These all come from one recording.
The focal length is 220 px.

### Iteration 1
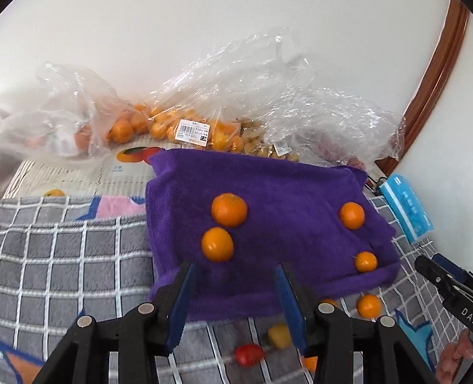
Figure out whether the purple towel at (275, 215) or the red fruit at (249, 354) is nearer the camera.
the red fruit

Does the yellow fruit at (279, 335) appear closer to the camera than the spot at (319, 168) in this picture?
yes

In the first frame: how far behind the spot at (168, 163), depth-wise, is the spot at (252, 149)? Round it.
11 centimeters


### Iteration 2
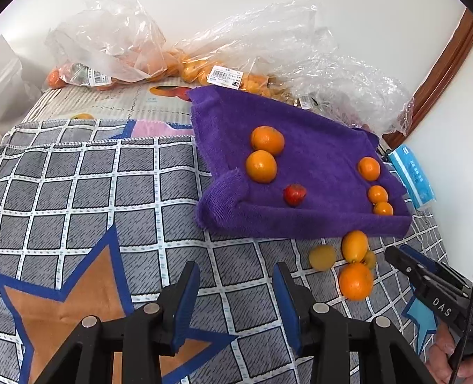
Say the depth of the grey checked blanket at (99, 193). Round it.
16 centimeters

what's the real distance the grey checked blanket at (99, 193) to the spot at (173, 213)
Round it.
7 centimeters

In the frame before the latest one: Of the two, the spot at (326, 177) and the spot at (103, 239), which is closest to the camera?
the spot at (103, 239)

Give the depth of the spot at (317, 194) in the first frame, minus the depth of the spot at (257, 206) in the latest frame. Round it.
18 centimeters

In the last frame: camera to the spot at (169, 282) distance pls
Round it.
14 centimeters

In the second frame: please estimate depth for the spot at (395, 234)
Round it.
27 centimeters

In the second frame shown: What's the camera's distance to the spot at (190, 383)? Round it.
10 centimeters

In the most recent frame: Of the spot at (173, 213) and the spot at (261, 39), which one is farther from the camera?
the spot at (261, 39)

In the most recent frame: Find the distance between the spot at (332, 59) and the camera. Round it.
33 centimeters

